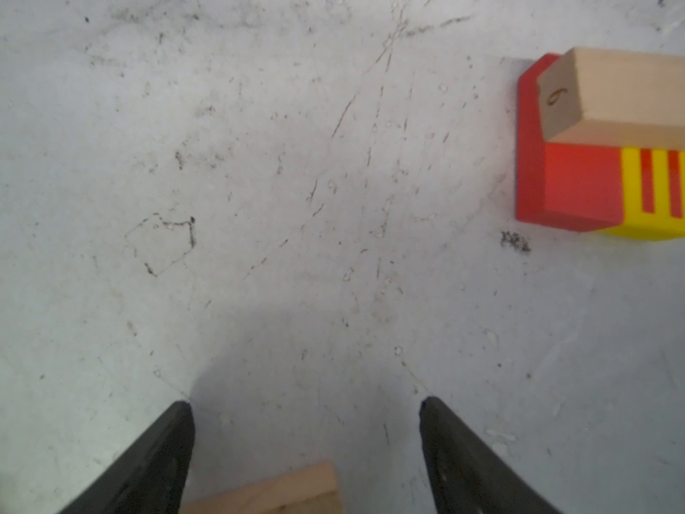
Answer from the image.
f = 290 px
Which edge of the photo, left or right, is the yellow block located at (641, 229) farther from?
A. left
B. right
=> A
If the gripper moved right, as seen from its wrist camera, would that carry it toward the red block located at (570, 188)?
A. no
B. yes
=> B
Should the operator aim the camera further left or right to frame the yellow block located at (641, 229) in the middle?
A. left
B. right
=> B
